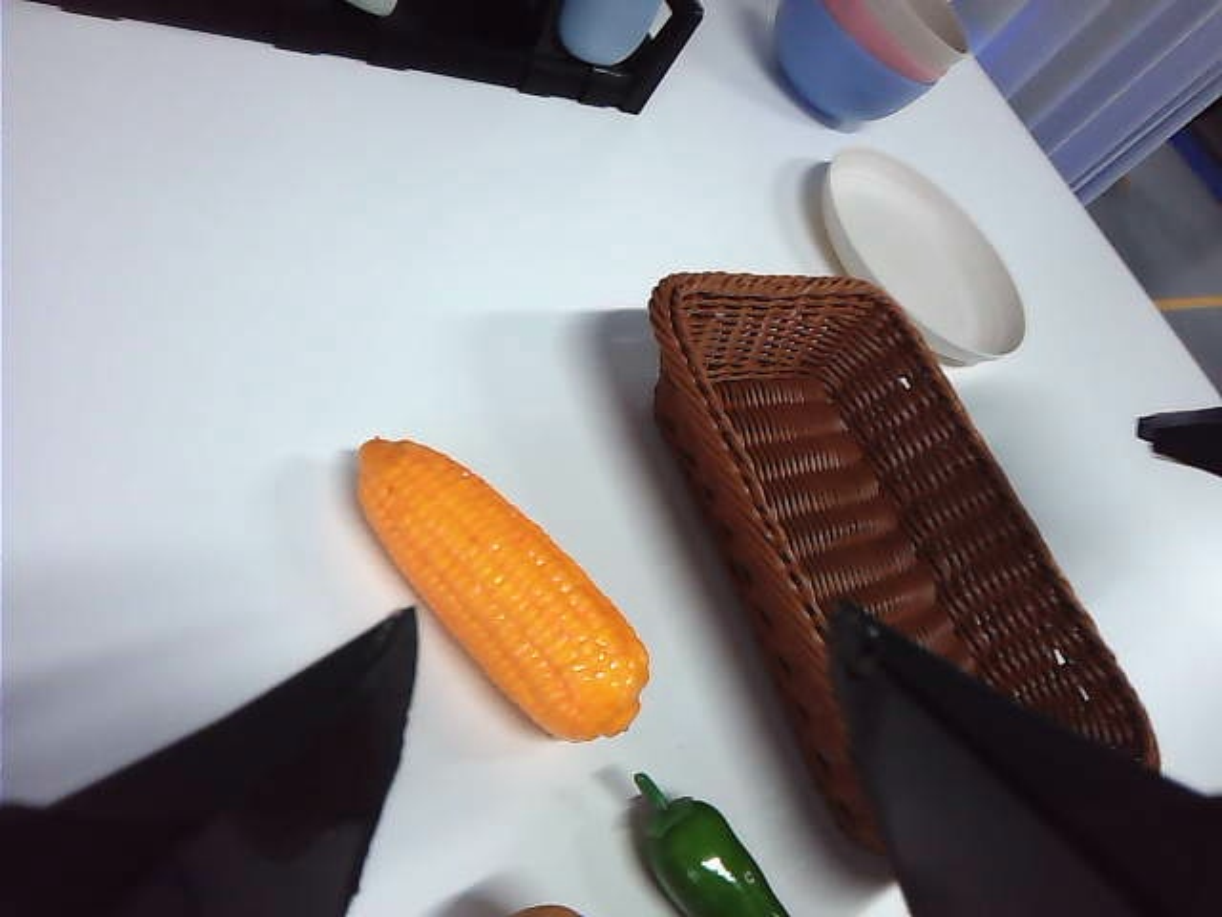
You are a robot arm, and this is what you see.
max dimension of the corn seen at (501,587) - 140 mm
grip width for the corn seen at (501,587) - 50 mm
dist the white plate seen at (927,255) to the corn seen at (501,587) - 542 mm
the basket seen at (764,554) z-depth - 345 mm
